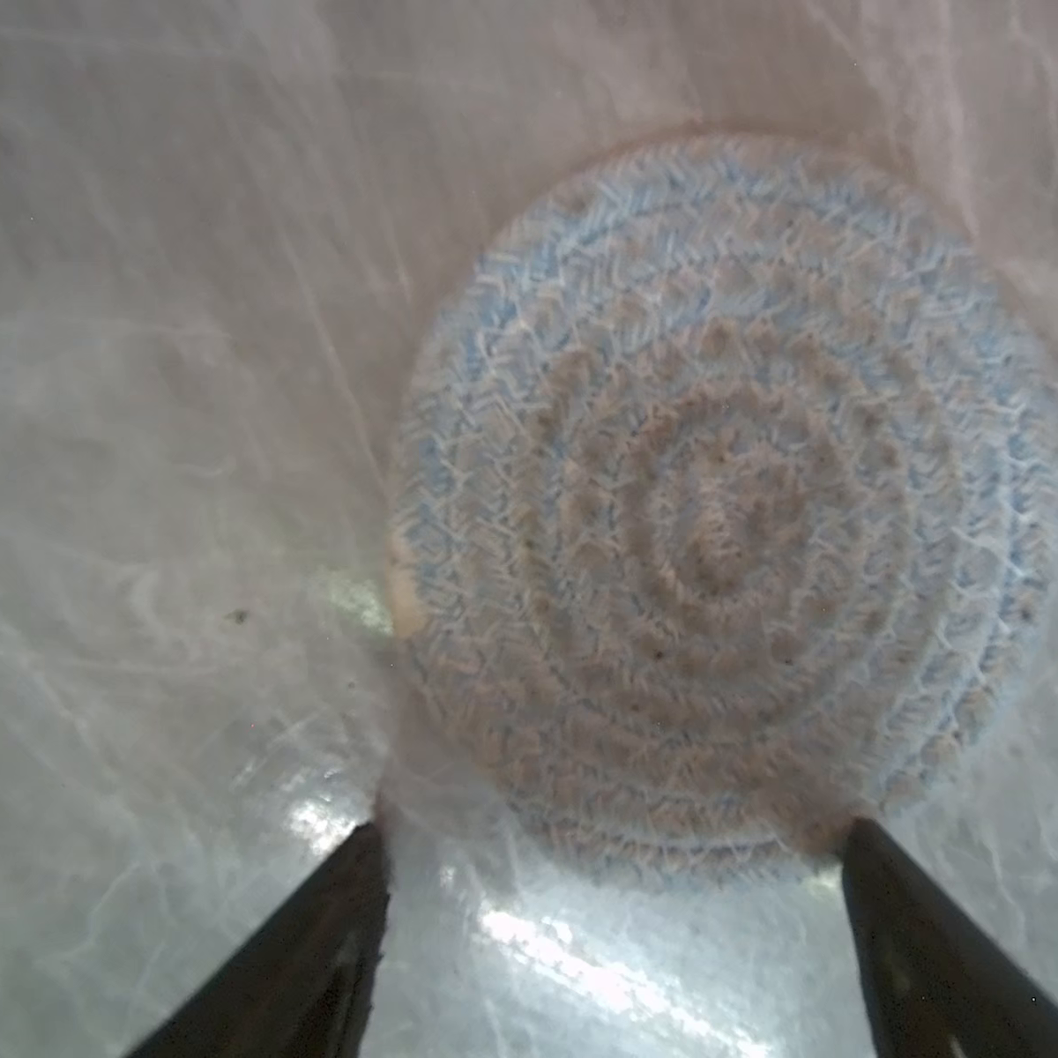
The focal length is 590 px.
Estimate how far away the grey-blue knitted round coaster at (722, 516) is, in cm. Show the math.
Physical span ≈ 11.1 cm
Edge pixels: (723, 137), (723, 876)
Apparent span = 876 − 137 = 739 px
Distance from the camera = focal length × physical span / apparent span = 590 × 11.1 / 739 = 8.9 cm
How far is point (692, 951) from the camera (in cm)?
10.3
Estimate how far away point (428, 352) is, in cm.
8.8
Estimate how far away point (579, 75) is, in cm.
8.6
